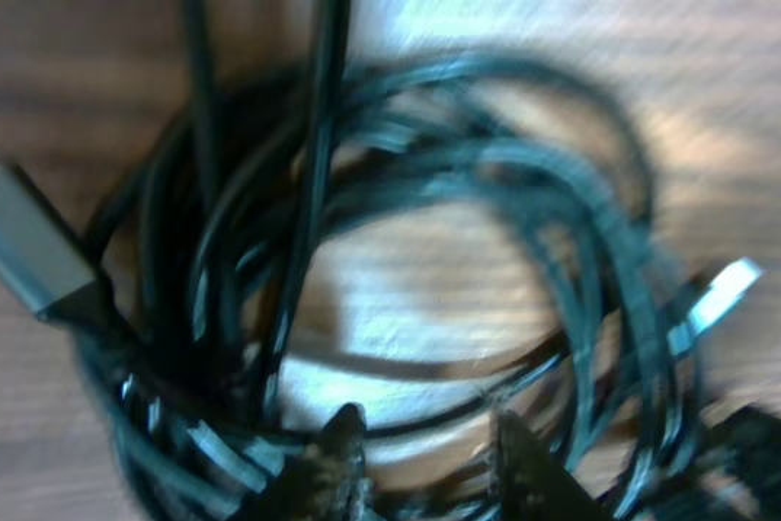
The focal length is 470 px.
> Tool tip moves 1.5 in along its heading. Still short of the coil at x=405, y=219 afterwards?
no
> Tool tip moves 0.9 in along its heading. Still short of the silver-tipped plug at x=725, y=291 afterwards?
yes
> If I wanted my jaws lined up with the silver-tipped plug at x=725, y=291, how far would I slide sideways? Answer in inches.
right 3 in
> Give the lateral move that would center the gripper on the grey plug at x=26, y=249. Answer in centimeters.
left 6 cm
